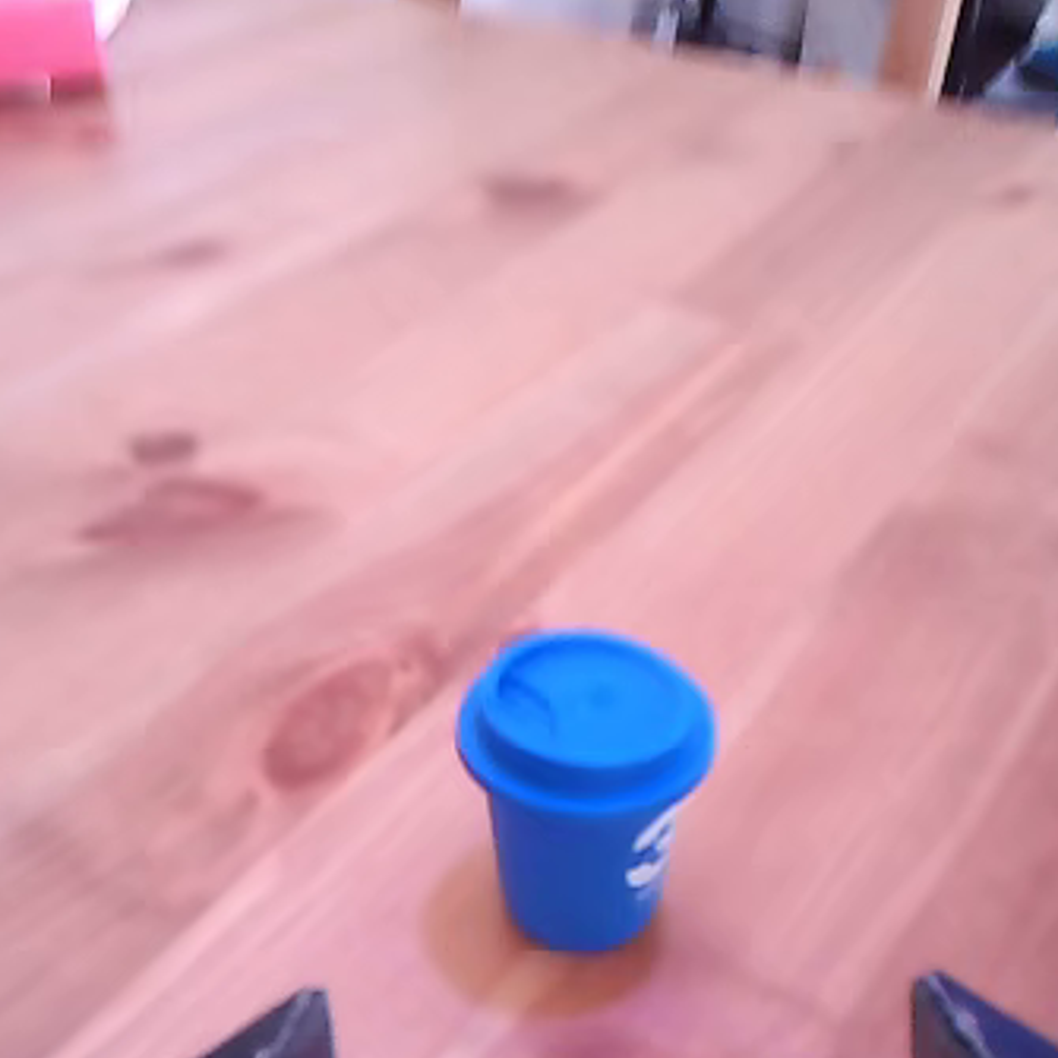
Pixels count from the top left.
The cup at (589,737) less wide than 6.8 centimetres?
yes
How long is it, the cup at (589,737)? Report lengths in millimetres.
46 millimetres
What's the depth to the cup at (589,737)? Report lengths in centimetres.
19.1 centimetres
